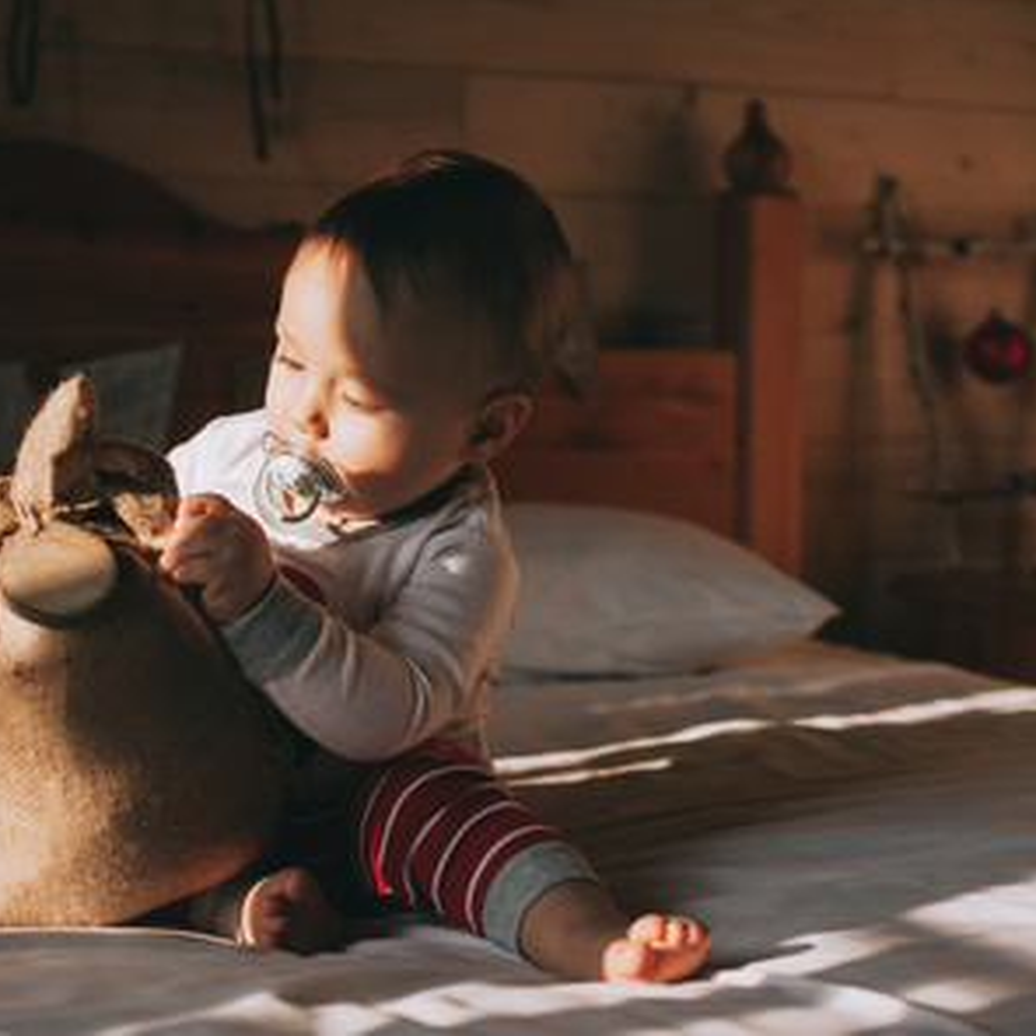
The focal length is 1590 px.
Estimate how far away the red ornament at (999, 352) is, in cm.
271.1
